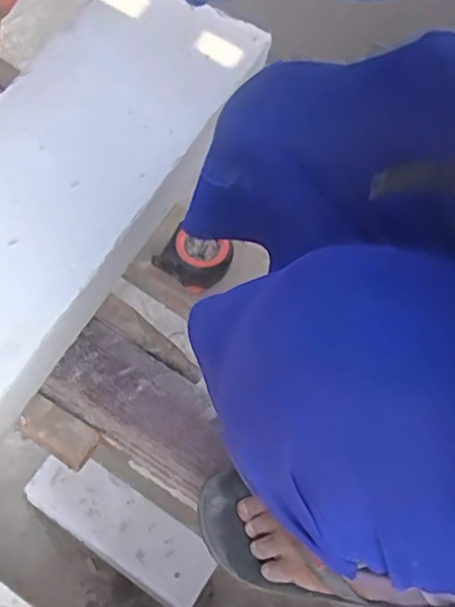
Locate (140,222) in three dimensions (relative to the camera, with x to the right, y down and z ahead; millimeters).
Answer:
(-88, -79, 587)

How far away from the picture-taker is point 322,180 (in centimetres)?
47.9

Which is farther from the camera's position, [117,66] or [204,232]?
[117,66]

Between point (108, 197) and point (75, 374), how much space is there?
0.583ft

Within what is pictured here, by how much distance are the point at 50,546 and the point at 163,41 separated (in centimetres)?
157.2

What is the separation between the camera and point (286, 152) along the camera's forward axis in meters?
0.477

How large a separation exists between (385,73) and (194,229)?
6.89 inches

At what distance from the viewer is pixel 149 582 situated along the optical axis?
5.238 ft

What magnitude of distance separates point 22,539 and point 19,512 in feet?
0.269

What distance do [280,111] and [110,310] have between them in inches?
10.50

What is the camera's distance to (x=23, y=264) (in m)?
0.517

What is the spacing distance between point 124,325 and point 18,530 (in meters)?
1.400

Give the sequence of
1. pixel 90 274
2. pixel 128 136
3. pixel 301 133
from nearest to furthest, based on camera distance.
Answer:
1. pixel 301 133
2. pixel 90 274
3. pixel 128 136

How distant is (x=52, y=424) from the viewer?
55.8cm

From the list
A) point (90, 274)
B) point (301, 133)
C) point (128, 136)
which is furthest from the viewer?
point (128, 136)

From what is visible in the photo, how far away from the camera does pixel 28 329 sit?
1.615 ft

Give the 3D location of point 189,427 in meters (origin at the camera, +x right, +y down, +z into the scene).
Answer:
(-0.040, 0.124, 0.592)

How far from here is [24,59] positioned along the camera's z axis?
23.20 inches

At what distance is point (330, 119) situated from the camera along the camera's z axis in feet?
1.546

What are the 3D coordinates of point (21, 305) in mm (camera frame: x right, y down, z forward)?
(-181, 2, 500)

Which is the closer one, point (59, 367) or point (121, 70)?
point (59, 367)

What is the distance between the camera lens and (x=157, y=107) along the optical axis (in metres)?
0.629
